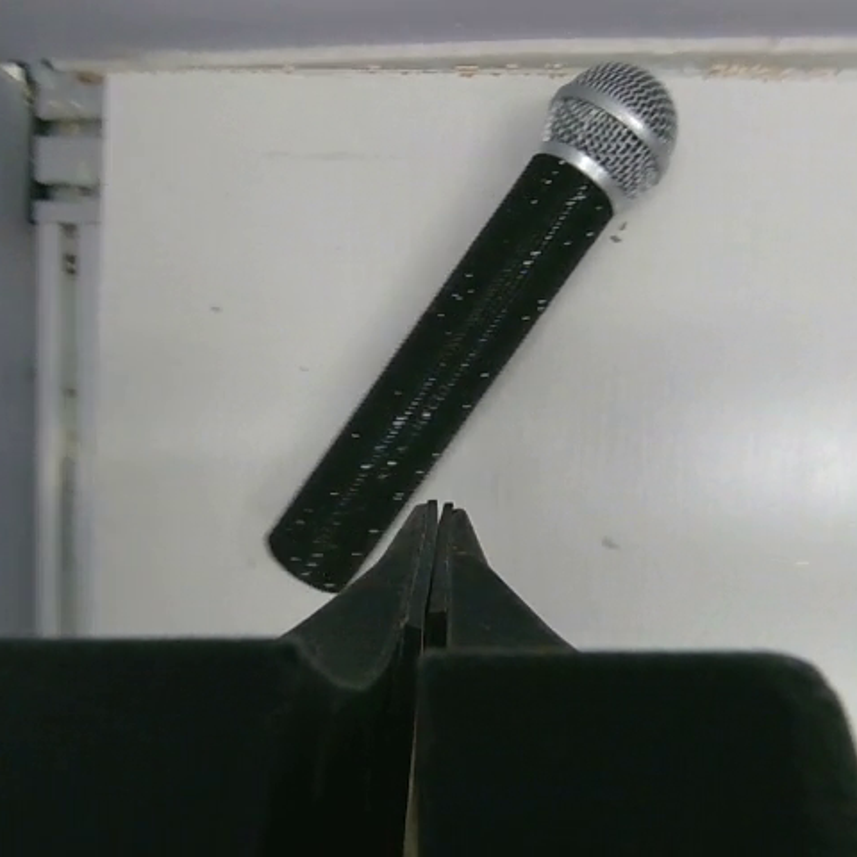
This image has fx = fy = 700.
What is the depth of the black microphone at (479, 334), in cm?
25.6
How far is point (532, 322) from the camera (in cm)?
26.7
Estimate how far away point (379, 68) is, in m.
0.30
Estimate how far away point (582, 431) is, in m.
0.29
